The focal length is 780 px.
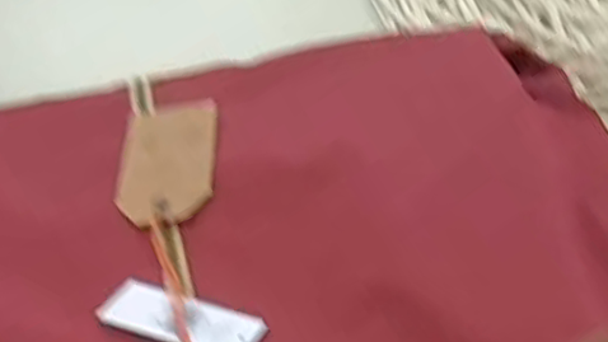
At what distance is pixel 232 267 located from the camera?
1.408 ft

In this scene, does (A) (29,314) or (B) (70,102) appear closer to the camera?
(A) (29,314)

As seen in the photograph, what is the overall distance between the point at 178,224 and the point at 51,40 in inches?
22.11

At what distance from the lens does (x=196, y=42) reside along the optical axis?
0.89 meters

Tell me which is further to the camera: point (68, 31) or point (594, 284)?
point (68, 31)

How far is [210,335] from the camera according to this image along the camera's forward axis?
397 millimetres

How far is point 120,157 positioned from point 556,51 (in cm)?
37.9

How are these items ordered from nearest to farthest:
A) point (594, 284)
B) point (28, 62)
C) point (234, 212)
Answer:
point (594, 284) < point (234, 212) < point (28, 62)

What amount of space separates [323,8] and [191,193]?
417mm

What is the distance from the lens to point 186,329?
400mm

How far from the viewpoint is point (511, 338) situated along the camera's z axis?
0.37 meters

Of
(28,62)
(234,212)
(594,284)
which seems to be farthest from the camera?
(28,62)

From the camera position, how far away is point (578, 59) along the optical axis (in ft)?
2.08

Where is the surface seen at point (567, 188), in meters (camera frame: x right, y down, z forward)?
(0.149, 0.010, 0.445)

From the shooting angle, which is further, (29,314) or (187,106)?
(187,106)

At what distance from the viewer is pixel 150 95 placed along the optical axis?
0.54 m

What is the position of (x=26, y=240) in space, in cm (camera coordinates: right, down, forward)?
(-15.9, 4.0, 44.7)

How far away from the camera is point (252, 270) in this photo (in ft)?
1.39

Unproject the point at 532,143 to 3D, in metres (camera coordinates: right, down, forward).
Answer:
(0.138, -0.017, 0.476)

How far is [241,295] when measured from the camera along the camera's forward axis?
0.42 m

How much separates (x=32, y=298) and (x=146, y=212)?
0.266 ft

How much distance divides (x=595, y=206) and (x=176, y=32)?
58.9cm

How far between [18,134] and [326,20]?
15.17 inches
